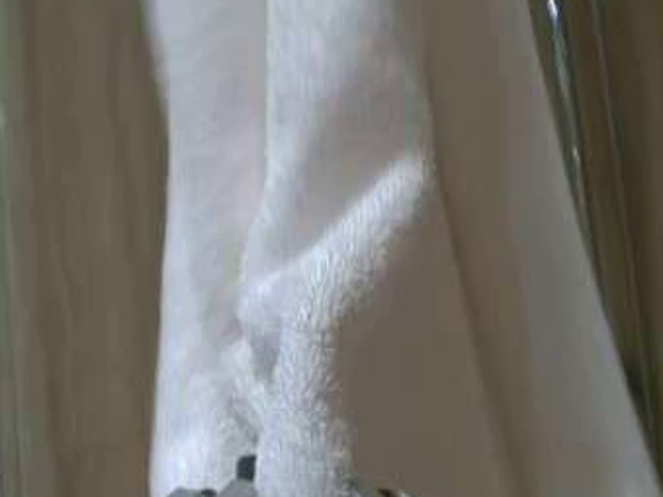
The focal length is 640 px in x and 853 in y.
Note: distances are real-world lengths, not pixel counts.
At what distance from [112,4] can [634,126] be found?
766 millimetres

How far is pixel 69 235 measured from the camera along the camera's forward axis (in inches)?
34.39

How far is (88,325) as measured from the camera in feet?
2.935

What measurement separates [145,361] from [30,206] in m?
0.240

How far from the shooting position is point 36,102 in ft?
2.803

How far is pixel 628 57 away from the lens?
90.7 cm

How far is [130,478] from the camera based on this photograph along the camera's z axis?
2.936 ft

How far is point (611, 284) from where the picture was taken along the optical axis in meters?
0.926

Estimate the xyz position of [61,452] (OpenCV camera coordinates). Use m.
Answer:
(-0.371, 0.211, 0.834)

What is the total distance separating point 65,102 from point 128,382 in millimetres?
325

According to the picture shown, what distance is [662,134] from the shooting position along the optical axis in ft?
2.874

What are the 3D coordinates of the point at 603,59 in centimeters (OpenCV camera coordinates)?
(36.9, -19.4, 93.1)

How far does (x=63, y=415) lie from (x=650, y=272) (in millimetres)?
803

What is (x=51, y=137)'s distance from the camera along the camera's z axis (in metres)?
0.880
